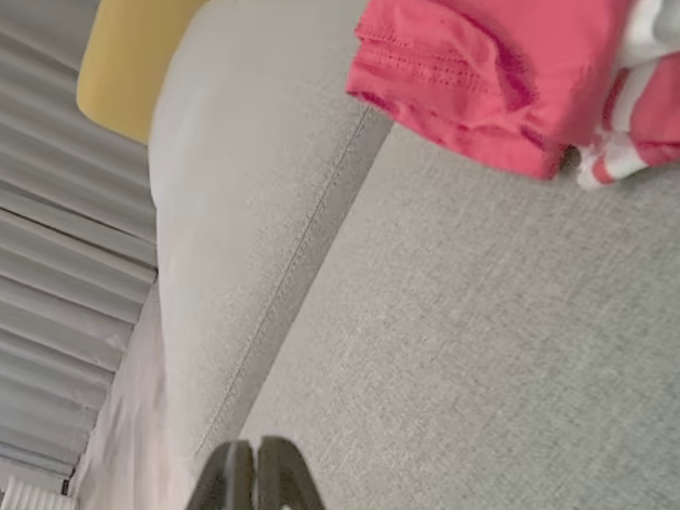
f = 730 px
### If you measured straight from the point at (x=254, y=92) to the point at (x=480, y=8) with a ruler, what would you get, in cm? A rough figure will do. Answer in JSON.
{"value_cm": 63}

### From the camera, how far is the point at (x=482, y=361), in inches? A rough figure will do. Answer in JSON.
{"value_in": 9}

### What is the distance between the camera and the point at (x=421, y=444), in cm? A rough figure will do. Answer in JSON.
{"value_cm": 23}

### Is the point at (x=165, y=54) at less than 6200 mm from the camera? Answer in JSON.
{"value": true}

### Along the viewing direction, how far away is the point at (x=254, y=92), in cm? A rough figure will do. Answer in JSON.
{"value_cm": 85}

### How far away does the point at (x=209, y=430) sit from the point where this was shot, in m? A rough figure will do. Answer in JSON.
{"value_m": 0.65}

